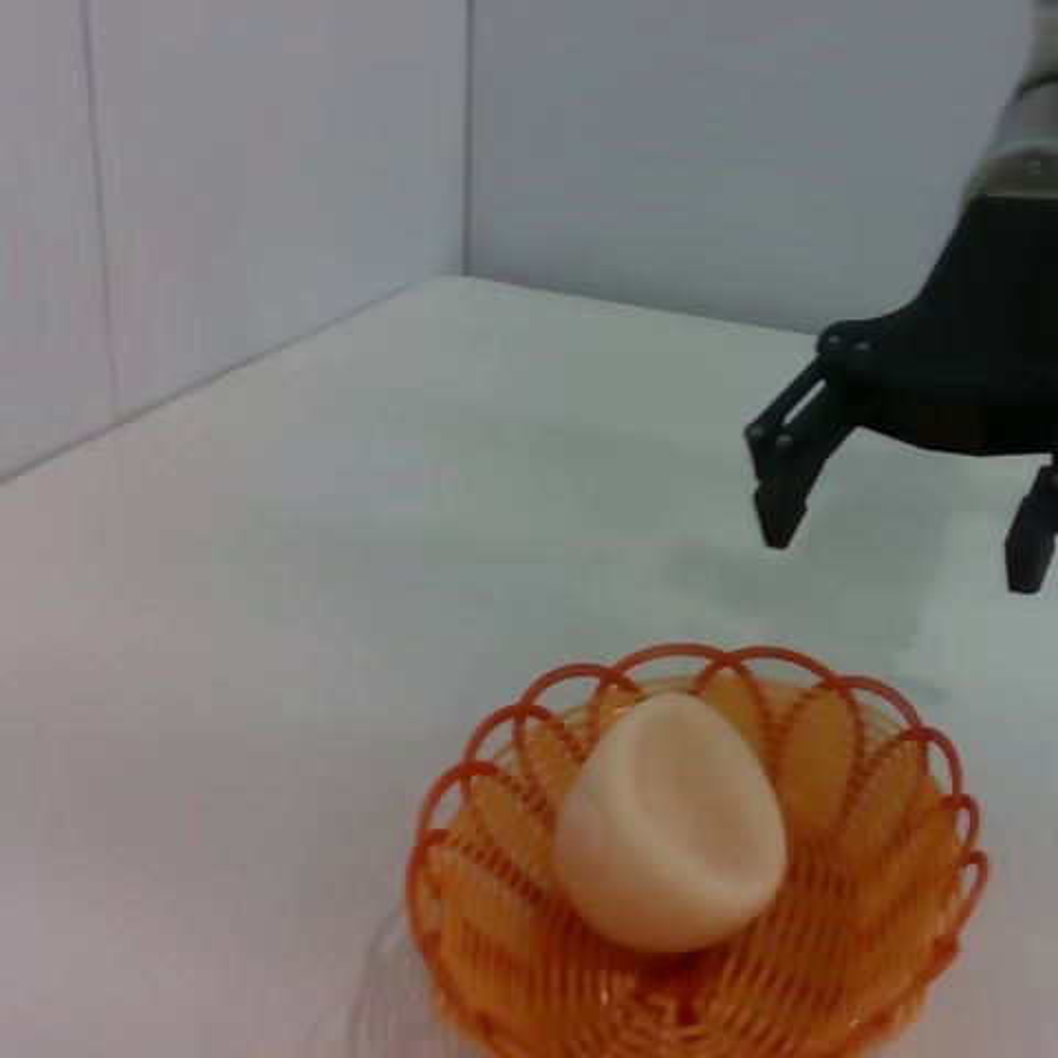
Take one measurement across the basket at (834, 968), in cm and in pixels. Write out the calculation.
Real span ≈ 15.2 cm
Opposite edges: (415, 850), (975, 850)
Span in the image = 975 - 415 = 560 px
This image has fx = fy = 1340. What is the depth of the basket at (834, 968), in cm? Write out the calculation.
Distance = focal length × real span / span in the image = 1340 × 15.2 / 560 = 36.4 cm
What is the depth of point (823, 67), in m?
0.90
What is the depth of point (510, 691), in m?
0.51
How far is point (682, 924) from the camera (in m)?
0.36
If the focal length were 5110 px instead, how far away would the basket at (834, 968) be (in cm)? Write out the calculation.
Distance = focal length × real span / span in the image = 5110 × 15.2 / 560 = 138.7 cm
